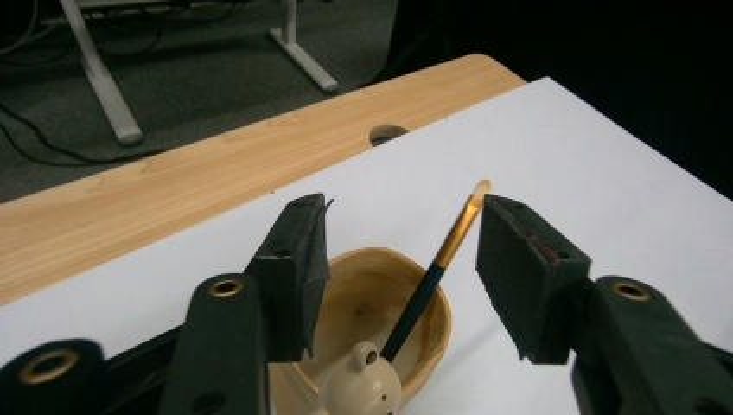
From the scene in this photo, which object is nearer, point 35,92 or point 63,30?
point 35,92

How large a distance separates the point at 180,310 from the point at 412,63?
1312 mm

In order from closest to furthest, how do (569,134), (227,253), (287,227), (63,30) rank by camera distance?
1. (287,227)
2. (227,253)
3. (569,134)
4. (63,30)

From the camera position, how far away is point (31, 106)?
122.6 centimetres

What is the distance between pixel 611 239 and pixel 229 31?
5.793ft

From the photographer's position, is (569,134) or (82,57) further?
(82,57)

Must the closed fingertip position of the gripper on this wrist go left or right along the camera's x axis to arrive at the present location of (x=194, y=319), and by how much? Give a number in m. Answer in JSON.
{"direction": "left", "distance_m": 0.038}

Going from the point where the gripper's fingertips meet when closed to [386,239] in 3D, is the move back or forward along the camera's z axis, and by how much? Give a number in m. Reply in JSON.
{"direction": "forward", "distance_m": 0.171}

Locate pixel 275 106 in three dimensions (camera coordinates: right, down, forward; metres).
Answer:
(-0.341, -0.378, 1.396)

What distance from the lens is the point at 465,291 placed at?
26.8 cm

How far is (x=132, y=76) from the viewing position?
136.9cm

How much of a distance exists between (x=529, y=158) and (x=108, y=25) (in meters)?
1.85

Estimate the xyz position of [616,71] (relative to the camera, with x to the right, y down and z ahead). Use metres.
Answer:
(0.470, -0.257, 0.702)

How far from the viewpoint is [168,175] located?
1.019ft

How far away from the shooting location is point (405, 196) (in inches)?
12.34

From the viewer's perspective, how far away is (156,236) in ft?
0.91

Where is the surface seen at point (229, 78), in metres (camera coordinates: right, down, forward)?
(-0.536, -0.502, 1.452)

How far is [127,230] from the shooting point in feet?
0.90

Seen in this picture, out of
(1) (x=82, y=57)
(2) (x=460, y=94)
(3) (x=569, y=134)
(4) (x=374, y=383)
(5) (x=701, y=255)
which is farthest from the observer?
(1) (x=82, y=57)

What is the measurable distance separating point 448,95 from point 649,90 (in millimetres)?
462

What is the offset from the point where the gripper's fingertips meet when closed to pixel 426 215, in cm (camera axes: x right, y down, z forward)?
(3.8, -0.1, 19.2)

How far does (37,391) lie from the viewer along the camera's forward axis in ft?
0.17

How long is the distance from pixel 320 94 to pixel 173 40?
2.205ft

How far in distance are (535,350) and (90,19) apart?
2030 mm

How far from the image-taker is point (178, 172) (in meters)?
0.32

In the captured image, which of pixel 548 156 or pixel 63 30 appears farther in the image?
pixel 63 30

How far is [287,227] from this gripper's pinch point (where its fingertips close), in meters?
0.04
